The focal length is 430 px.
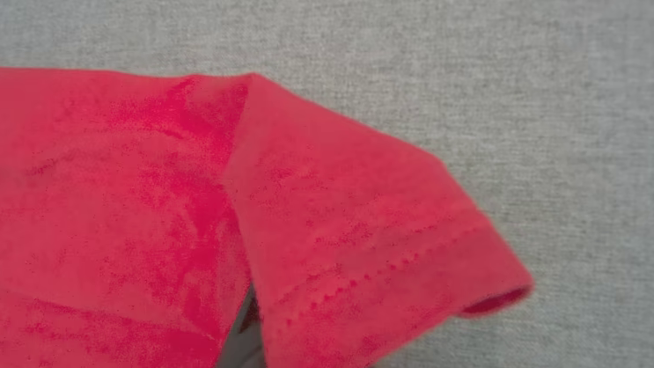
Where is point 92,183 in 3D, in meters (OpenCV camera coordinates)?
(-0.096, -0.001, 0.169)

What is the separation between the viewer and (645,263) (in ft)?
0.446

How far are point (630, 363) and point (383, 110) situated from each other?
0.356 ft

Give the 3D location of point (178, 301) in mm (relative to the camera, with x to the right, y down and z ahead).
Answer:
(-56, 44, 156)

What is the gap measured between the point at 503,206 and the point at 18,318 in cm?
20.7

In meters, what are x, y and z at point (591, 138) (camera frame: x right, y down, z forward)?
(0.080, -0.013, 0.142)

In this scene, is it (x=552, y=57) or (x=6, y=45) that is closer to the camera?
(x=552, y=57)

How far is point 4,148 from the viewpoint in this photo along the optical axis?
0.176 m

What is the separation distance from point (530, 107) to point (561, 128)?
0.037 feet

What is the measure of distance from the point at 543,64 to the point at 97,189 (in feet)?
0.548

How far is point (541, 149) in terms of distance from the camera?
0.144m

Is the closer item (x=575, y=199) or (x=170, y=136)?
(x=575, y=199)

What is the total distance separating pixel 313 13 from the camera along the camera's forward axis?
16.3 cm

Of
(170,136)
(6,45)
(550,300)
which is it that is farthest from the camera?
(6,45)

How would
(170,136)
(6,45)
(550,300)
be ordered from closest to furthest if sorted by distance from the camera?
(550,300), (170,136), (6,45)

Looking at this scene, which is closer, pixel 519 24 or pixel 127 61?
pixel 519 24

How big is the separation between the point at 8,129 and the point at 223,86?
105mm

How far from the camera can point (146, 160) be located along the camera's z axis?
16.3cm

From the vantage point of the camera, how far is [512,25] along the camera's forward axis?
150 mm

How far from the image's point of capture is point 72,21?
18.5 centimetres

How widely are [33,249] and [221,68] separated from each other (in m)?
0.113

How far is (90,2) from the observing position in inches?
7.26

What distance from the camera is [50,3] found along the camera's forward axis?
0.189 meters
